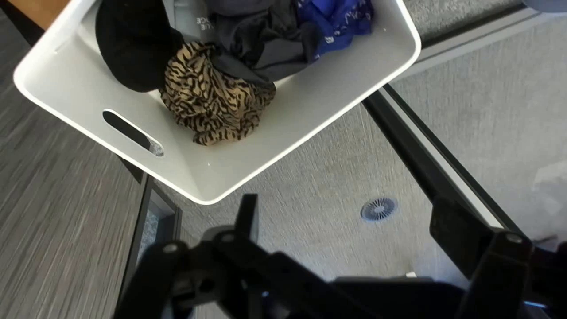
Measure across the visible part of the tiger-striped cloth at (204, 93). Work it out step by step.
Physical span ≈ 16.3 cm
Edge pixels: (166, 68), (256, 127)
Span in the image = √((256 − 166)² + (127 − 68)²) = 108 px
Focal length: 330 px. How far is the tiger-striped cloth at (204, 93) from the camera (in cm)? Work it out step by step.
Depth = focal length × physical span ÷ span in the image = 330 × 16.3 ÷ 108 = 49.8 cm
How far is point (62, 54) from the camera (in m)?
0.42
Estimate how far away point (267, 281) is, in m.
0.09
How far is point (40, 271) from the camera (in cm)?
68.9
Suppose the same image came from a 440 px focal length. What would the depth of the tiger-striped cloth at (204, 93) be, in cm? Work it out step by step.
Depth = focal length × physical span ÷ span in the image = 440 × 16.3 ÷ 108 = 66.4 cm
